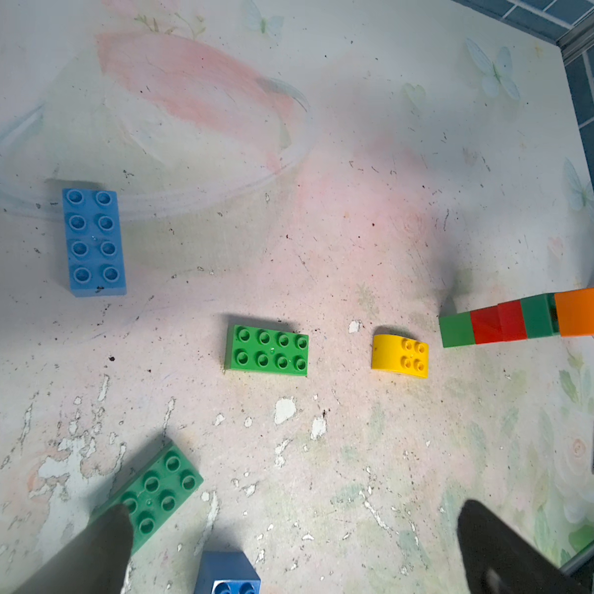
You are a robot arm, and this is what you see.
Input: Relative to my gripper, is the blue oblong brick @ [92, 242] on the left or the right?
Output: Left.
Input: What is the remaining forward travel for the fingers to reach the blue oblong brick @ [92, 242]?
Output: About 0.152 metres.
